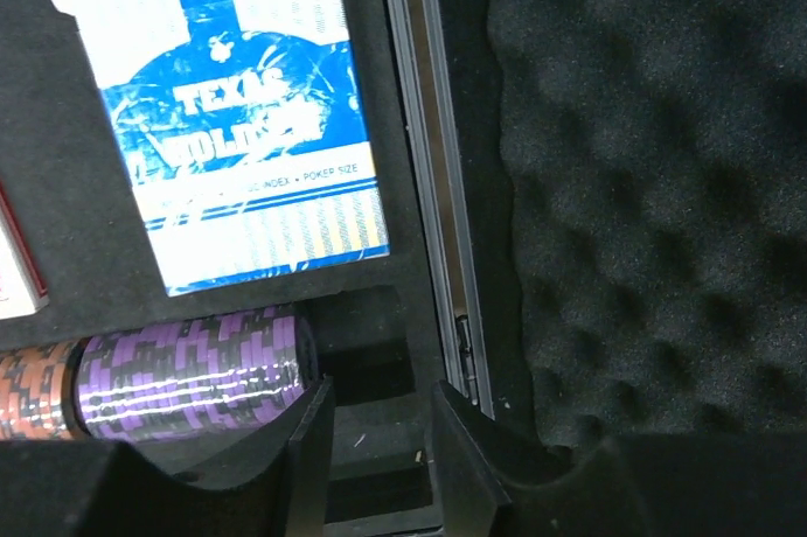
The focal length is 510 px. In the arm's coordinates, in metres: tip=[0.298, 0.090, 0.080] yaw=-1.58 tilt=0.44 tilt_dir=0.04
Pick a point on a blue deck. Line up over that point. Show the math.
Blue deck: pixel (236, 128)
Going straight down, the gripper lands at: (384, 332)
Gap right in the image ≈ -0.038 m
Gap up in the image ≈ 0.073 m
Image right, in the arm's axes = (cos(yaw), sin(yaw)) = (cos(-1.58), sin(-1.58)) = (-0.009, -1.000)
Image up, in the arm's axes = (-sin(yaw), cos(yaw)) = (1.000, -0.009)
Move = gap right × image right + gap up × image up = -0.038 × (-0.009, -1.000) + 0.073 × (1.000, -0.009) = (0.073, 0.037) m
Target = tip + move = (0.298, 0.090) + (0.073, 0.037) = (0.371, 0.127) m
Distance to move = √(0.073² + 0.037²) = 0.082 m
Lined up already (within 0.02 m)? 0.082 ≥ 0.02, so no
